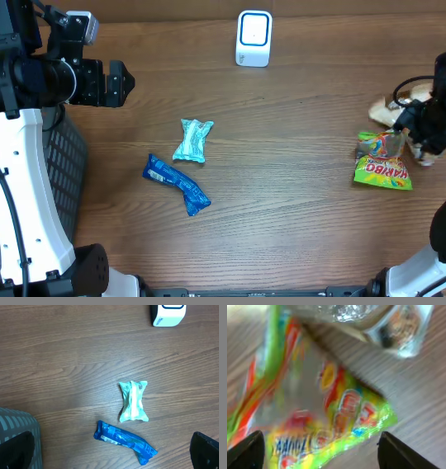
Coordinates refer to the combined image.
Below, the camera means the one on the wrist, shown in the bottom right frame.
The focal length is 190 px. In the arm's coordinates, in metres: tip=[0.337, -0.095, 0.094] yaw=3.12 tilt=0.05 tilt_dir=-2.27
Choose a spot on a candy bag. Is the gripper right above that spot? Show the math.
Candy bag: pixel (328, 425)
Where the gripper would land: (317, 365)
Error right in the picture: about 0.011 m
Error up in the picture: about -0.057 m
Picture right, in the arm's axes = (cos(yaw), sin(yaw)) = (cos(3.12), sin(3.12)) = (-1.000, 0.022)
Picture up, in the arm's axes = (-sin(yaw), cos(yaw)) = (-0.022, -1.000)
Move = error right * picture right + error up * picture up = 0.011 * (-1.000, 0.022) + (-0.057) * (-0.022, -1.000) = (-0.010, 0.057) m
Goal = tip + move = (0.337, -0.095) + (-0.010, 0.057) = (0.327, -0.038) m
Distance to move = sqrt((-0.010)^2 + 0.057^2) = 0.058 m
Lined up (within 0.02 m)? 0.058 >= 0.02, so no
